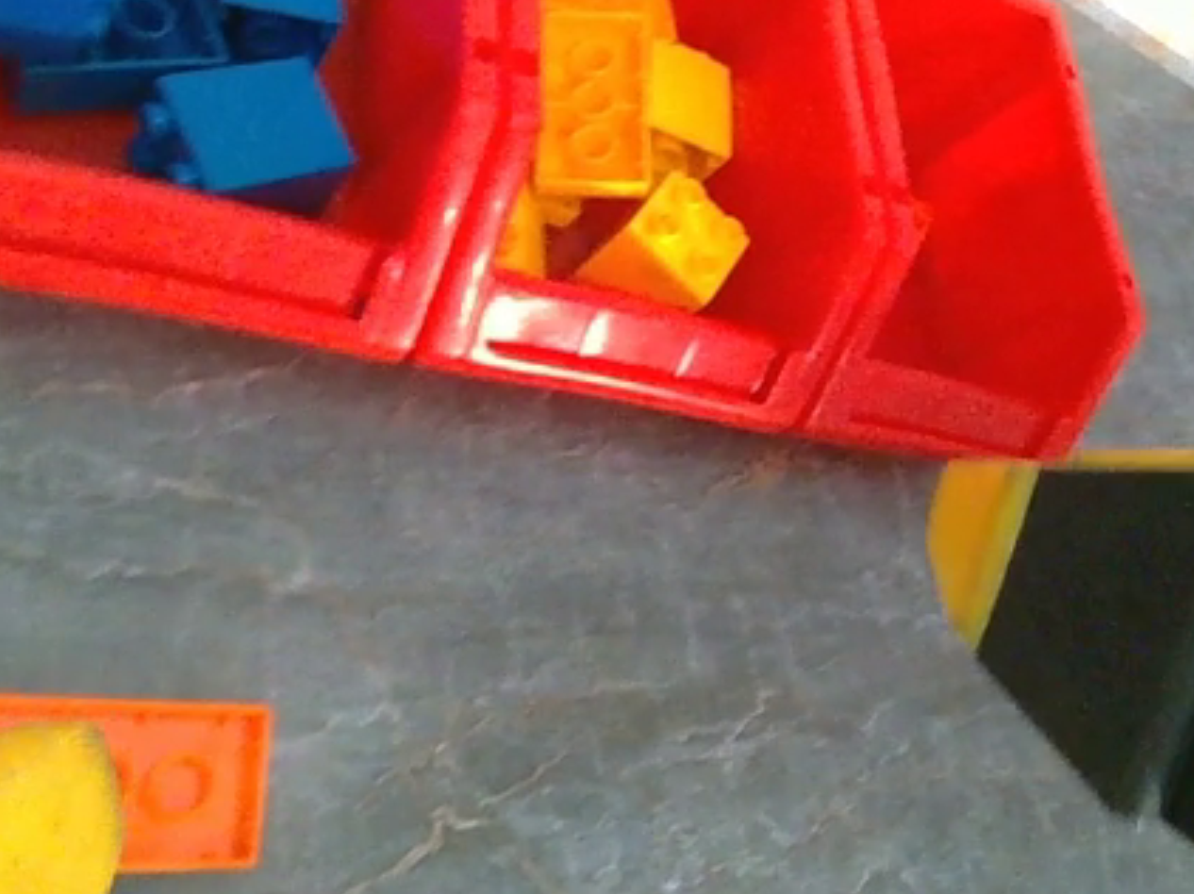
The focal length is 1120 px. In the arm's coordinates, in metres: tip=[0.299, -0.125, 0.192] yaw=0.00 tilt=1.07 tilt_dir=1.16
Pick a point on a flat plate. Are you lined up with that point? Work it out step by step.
Flat plate: at (145, 779)
Spot straight below the gripper: (158, 870)
Gap right in the picture ≈ -0.005 m
Gap up in the picture ≈ 0.016 m
Picture right, in the arm's axes = (cos(yaw), sin(yaw)) = (cos(0.00), sin(0.00)) = (1.000, 0.000)
Picture up, in the arm's axes = (-sin(yaw), cos(yaw)) = (0.000, 1.000)
Move = gap right * picture right + gap up * picture up = -0.005 * (1.000, 0.000) + 0.016 * (0.000, 1.000) = (-0.005, 0.016) m
Goal = tip + move = (0.299, -0.125) + (-0.005, 0.016) = (0.294, -0.109) m
Distance to move = sqrt((-0.005)^2 + 0.016^2) = 0.017 m
Lined up (within 0.02 m)? 0.017 < 0.02, so yes
